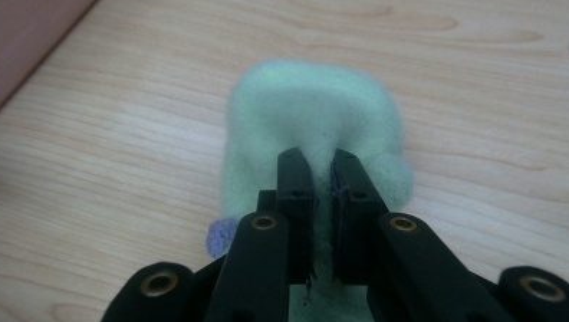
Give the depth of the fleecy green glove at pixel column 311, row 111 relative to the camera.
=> 4 in.
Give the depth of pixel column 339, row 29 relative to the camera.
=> 8 in.
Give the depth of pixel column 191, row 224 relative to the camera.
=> 6 in.
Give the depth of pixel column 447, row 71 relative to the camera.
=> 7 in.
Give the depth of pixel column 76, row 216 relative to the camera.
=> 6 in.
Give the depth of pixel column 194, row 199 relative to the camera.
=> 6 in.
